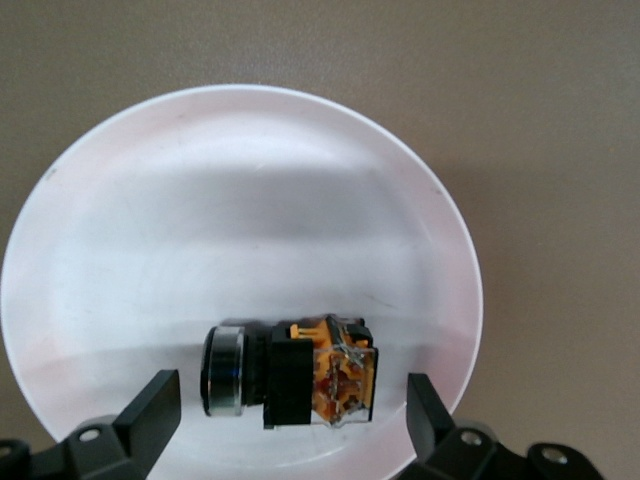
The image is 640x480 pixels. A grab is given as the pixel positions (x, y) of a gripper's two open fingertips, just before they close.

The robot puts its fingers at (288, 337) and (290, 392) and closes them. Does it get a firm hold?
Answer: No

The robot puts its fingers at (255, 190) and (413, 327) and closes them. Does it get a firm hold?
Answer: No

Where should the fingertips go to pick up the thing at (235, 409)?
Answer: [[184, 350], [386, 381]]

